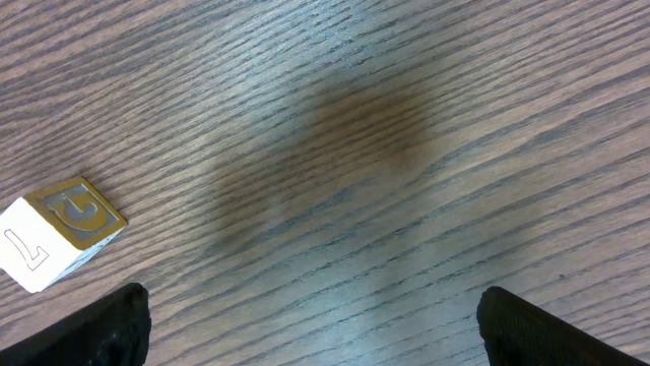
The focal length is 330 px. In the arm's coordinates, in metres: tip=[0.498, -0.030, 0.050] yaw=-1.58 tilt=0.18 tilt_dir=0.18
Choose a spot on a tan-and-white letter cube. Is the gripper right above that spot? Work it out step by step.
Tan-and-white letter cube: at (62, 222)
Spot straight below the gripper: (326, 224)
Gap right in the picture: about -0.108 m
Gap up in the picture: about 0.007 m
Picture right, in the arm's axes = (cos(yaw), sin(yaw)) = (cos(-1.58), sin(-1.58)) = (-0.009, -1.000)
Picture up, in the arm's axes = (-sin(yaw), cos(yaw)) = (1.000, -0.009)
Move = gap right * picture right + gap up * picture up = -0.108 * (-0.009, -1.000) + 0.007 * (1.000, -0.009) = (0.008, 0.108) m
Goal = tip + move = (0.498, -0.030) + (0.008, 0.108) = (0.506, 0.078) m
Length of the move = sqrt(0.008^2 + 0.108^2) = 0.108 m
Lined up (within 0.02 m)? 0.108 >= 0.02, so no
